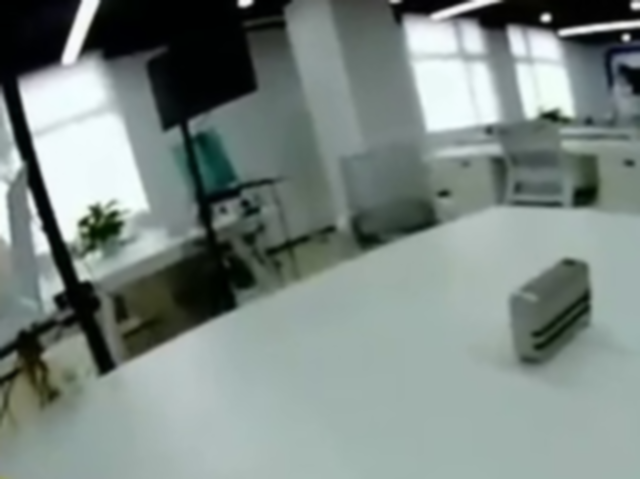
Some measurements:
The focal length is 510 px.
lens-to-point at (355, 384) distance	47 centimetres
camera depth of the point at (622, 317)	47 centimetres
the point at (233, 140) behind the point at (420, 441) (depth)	416 centimetres
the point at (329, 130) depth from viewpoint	429 centimetres
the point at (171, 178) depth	431 centimetres
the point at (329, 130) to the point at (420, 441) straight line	409 centimetres
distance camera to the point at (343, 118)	412 centimetres
